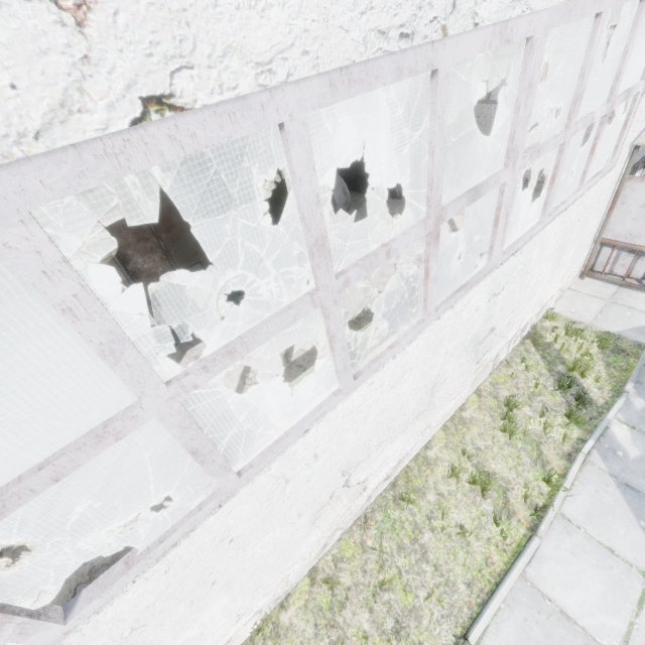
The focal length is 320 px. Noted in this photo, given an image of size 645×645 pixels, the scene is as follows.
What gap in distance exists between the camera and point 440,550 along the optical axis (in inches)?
169

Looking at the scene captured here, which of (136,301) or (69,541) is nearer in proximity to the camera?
(69,541)

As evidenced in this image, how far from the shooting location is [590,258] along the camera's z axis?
7352 mm

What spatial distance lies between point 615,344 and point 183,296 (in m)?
9.07

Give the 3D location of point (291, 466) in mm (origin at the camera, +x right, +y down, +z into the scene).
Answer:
(-284, 1327, 2980)

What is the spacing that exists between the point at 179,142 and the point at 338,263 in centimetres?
878

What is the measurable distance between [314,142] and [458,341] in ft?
30.3

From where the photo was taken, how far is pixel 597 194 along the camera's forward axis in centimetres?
579

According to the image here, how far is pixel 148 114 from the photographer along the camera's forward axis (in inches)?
48.9

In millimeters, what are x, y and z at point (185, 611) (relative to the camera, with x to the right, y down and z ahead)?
(-1209, 2557, 2855)

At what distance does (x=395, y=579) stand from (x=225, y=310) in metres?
6.04

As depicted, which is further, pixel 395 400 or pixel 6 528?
pixel 6 528

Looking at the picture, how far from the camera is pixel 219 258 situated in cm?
865

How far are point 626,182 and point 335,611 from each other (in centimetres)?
907

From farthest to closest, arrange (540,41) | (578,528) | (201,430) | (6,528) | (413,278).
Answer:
(413,278) → (6,528) → (578,528) → (540,41) → (201,430)

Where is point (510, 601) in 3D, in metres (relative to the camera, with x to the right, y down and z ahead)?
(2.23, 3.31, 3.83)

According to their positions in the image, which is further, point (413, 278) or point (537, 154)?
point (413, 278)

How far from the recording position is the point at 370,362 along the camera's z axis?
3279 mm

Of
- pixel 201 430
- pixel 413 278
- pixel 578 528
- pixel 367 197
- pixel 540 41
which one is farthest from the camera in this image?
pixel 367 197

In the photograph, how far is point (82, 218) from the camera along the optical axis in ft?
21.8

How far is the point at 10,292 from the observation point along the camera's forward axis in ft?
41.7

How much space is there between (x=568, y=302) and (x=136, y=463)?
31.4ft

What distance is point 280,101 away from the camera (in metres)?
1.58
